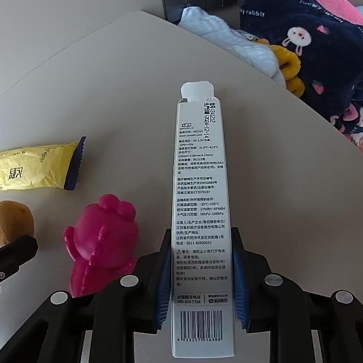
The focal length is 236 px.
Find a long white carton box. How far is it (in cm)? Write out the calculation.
Location: (199, 211)
Edges: (172, 220), (229, 218)
Size in the image = sqrt((229 - 172)^2 + (220 - 218)^2) = 57 px
True size: about 2.6 cm
Depth = focal length * true size / size in the image = 236 * 2.6 / 57 = 10.8 cm
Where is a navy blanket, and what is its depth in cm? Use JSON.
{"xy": [317, 47], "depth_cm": 28.3}
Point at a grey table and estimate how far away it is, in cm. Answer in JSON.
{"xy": [298, 196], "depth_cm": 15.0}
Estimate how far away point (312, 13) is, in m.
0.288
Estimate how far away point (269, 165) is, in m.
0.162
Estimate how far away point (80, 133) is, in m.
0.192
